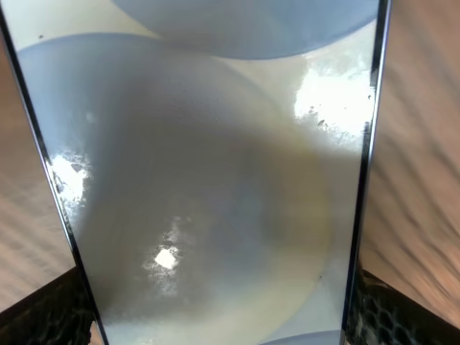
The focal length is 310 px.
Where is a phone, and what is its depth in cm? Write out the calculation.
Pixel: (199, 100)
Edge pixels: (46, 172), (367, 172)
Apparent size = 367 - 46 = 321 px
Physical size ~ 7.9 cm
Distance from the camera = focal length * physical size / apparent size = 310 * 7.9 / 321 = 7.6 cm
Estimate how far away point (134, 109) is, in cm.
7.0
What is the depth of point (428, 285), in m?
0.096
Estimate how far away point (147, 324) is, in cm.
9.2
